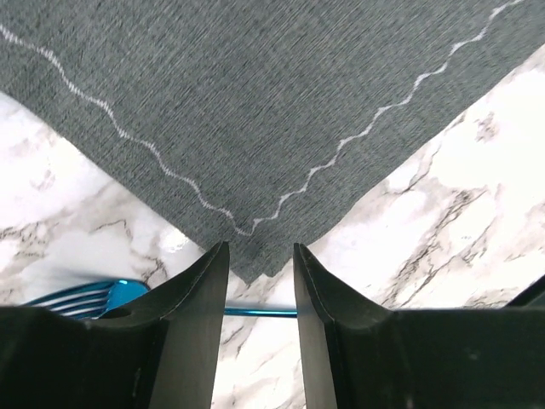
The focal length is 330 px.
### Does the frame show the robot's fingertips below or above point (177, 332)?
Above.

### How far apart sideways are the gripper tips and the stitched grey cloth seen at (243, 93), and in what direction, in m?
Left: 0.007 m.

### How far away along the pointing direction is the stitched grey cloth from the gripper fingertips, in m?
0.050 m.

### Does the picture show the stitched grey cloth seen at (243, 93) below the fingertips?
No.

